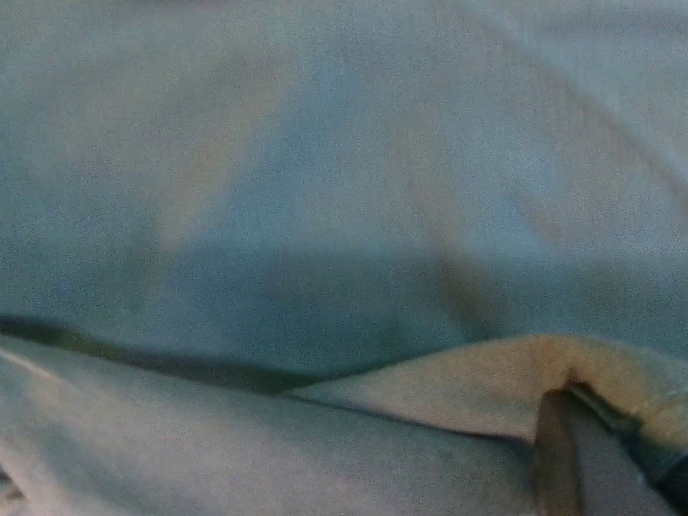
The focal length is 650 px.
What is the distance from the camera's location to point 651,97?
0.17m

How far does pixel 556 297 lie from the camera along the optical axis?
16.7 centimetres

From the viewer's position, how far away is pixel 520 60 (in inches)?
6.86

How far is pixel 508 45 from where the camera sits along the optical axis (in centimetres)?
17.5

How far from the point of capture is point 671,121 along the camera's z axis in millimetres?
166

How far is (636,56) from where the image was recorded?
169 mm
